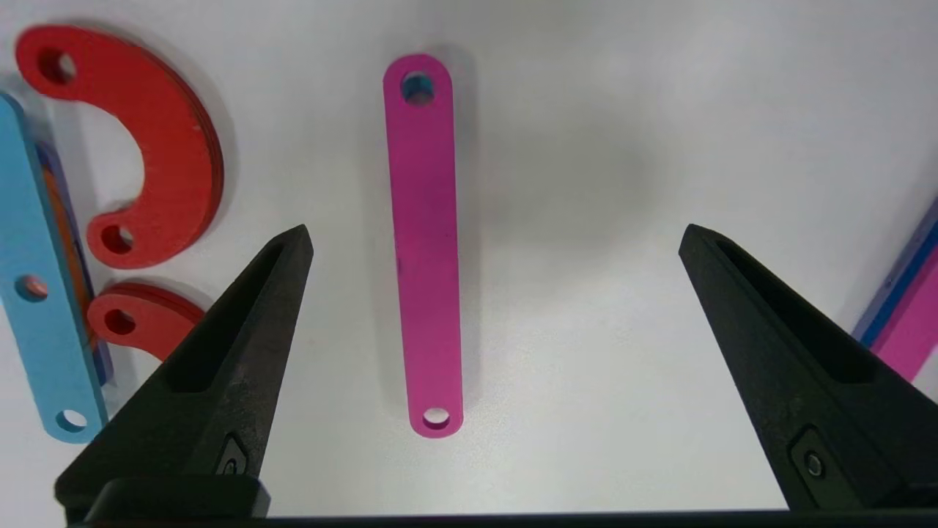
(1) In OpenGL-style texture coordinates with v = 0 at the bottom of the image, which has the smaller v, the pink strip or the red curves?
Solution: the pink strip
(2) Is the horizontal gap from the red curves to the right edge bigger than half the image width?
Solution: yes
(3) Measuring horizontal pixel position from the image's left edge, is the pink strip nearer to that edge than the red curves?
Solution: no
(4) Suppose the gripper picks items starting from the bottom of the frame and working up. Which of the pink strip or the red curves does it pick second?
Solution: the red curves
